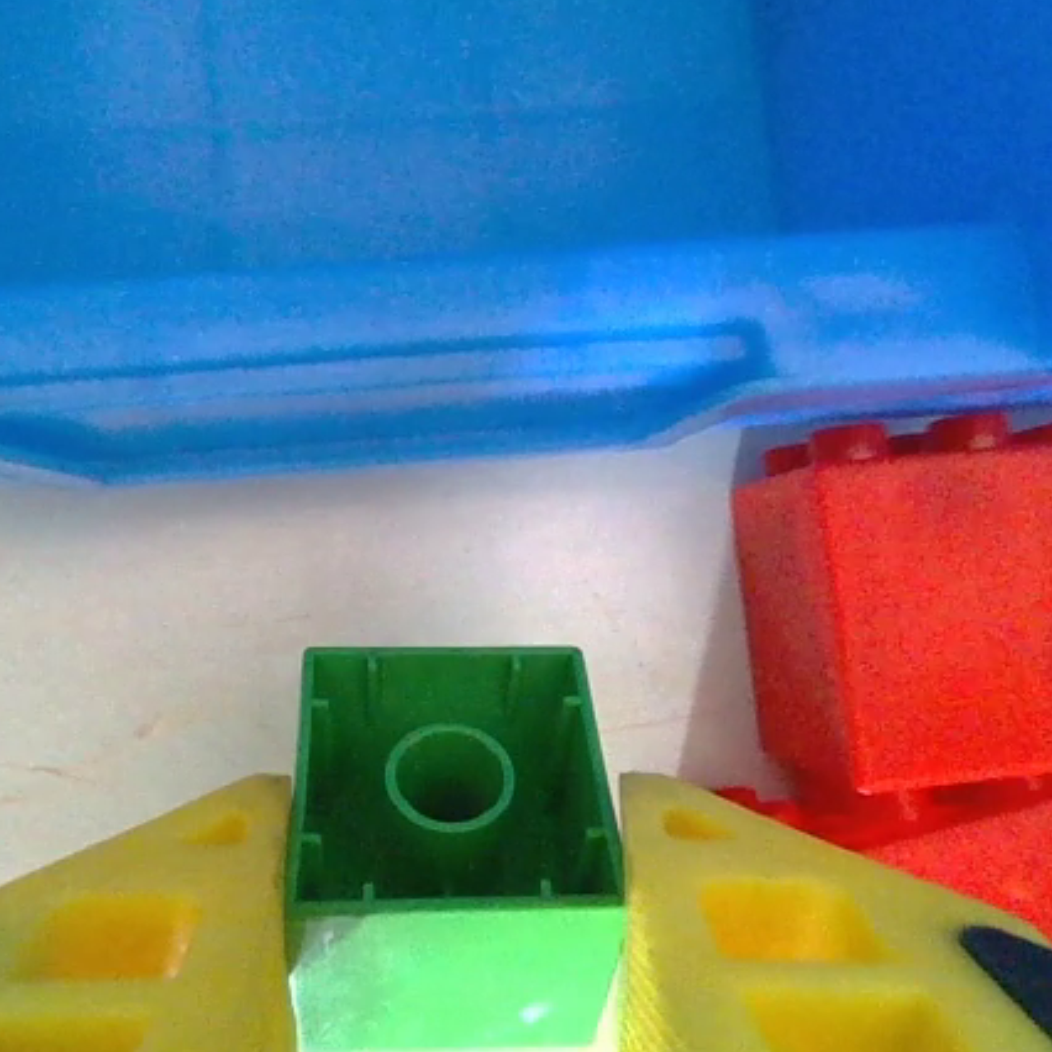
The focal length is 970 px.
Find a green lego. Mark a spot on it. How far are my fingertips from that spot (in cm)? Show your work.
Where the fingertips would meet: pixel (457, 834), depth: about 9.4 cm
Green lego: pixel (453, 855), depth: about 9.0 cm
Ahead = object depth - fingertip depth = 9.0 - 9.4 = -0.4 cm
Right of the fingertips: about 0.0 cm
Down from the fingertips: about 0.1 cm
Straight-line distance = sqrt(ahead^2 + right^2 + down^2) = sqrt((-0.4)^2 + 0.0^2 + 0.1^2) = 0.4 cm
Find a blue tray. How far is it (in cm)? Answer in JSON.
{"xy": [53, 179], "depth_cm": 14.3}
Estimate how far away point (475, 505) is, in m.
0.143
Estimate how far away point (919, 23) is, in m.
0.113
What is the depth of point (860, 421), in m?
0.118
